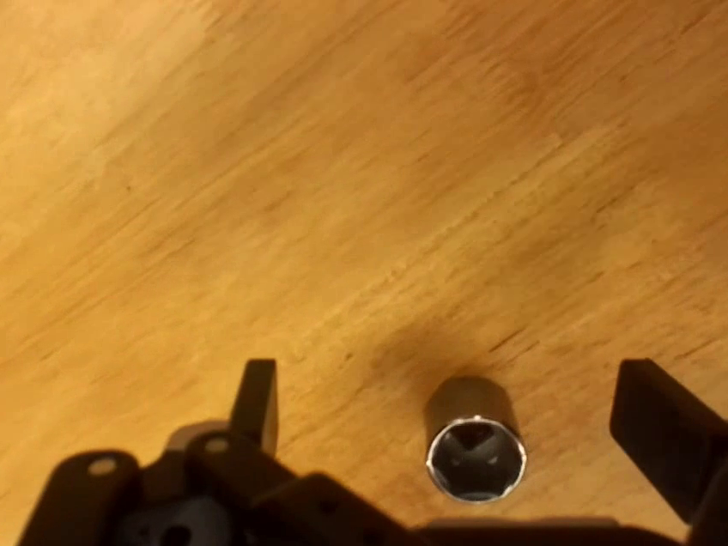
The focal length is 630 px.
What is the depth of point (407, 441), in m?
0.20
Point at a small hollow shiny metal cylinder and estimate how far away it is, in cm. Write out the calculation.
Location: (475, 443)
Opposite edges: (475, 376), (477, 502)
Size in the image = sqrt((477 - 475)^2 + (502 - 376)^2) = 126 px
Actual size ≈ 3.7 cm
Depth = focal length * actual size / size in the image = 630 * 3.7 / 126 = 18.5 cm
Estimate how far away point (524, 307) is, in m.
0.19
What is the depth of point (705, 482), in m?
0.13
